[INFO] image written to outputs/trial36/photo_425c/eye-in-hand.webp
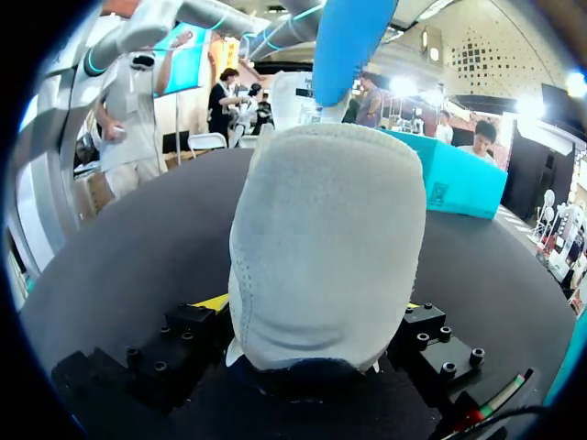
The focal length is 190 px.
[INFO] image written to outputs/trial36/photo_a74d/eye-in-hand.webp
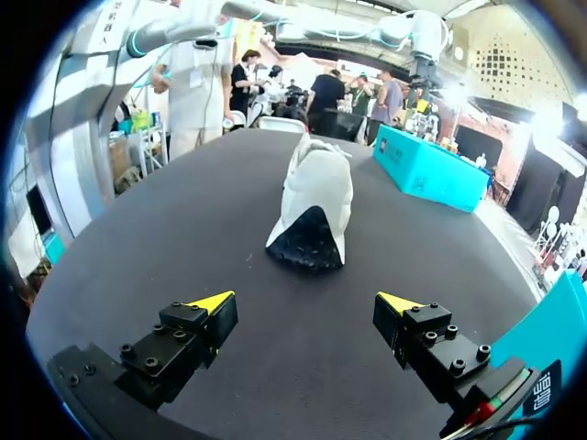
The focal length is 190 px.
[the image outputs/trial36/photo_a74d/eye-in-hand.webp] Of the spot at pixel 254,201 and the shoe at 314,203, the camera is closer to the shoe at 314,203.
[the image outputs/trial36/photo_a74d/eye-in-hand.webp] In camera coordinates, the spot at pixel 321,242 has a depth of 0.19 m.
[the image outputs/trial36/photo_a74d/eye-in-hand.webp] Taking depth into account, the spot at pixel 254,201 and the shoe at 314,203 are 0.17 m apart.
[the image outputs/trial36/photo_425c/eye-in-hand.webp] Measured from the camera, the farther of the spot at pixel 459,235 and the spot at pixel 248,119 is the spot at pixel 248,119.
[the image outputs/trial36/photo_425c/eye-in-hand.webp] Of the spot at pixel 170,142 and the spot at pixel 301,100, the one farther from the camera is the spot at pixel 170,142.
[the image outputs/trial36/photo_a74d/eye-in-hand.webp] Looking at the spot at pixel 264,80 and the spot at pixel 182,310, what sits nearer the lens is the spot at pixel 182,310.
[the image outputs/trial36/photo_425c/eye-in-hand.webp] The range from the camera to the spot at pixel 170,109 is 2.11 m.
